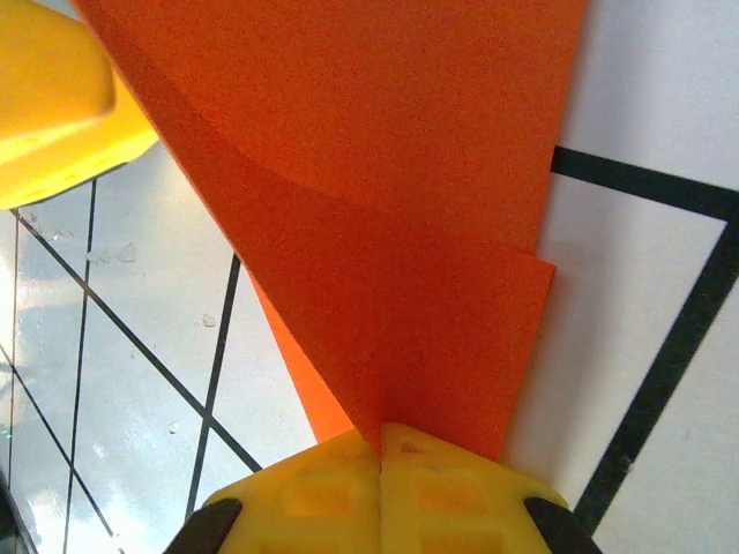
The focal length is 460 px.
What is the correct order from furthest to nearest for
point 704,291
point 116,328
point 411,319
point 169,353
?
point 116,328
point 169,353
point 411,319
point 704,291

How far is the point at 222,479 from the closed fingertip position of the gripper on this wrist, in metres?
0.072

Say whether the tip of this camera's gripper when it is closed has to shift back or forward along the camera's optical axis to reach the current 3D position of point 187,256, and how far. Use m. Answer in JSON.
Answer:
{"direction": "forward", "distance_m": 0.050}

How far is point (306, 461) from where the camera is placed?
7.5 cm

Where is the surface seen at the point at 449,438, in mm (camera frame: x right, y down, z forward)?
(15, 29, 84)

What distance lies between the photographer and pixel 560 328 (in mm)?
73

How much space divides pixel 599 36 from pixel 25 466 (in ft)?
1.200

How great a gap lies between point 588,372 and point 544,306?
12 millimetres

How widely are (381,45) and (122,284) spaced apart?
14.3cm

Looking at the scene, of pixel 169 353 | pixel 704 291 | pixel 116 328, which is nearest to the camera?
pixel 704 291

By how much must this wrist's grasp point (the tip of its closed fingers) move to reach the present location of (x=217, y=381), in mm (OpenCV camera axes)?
(-48, -4, 45)

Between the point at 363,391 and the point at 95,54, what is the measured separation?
7.7 cm

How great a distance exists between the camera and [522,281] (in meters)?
0.075

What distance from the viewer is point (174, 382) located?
0.155m

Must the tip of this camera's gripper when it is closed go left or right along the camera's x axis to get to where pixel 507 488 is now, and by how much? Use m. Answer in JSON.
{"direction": "right", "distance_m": 0.018}

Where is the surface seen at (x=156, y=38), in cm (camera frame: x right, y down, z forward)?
(-3.3, -3.7, 6.9)

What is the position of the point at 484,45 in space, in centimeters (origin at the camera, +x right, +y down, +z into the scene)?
(1.8, -3.7, 7.2)

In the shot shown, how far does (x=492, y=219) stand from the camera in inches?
2.98

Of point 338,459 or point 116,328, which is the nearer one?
point 338,459

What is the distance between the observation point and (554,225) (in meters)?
0.073

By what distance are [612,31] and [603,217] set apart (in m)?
0.027

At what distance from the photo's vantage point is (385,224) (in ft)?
0.269

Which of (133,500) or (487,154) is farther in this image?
(133,500)

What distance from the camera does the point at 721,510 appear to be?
0.062 m

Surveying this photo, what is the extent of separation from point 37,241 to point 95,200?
8.0 centimetres

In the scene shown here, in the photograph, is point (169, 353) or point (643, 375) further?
point (169, 353)

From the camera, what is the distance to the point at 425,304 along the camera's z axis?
0.267ft
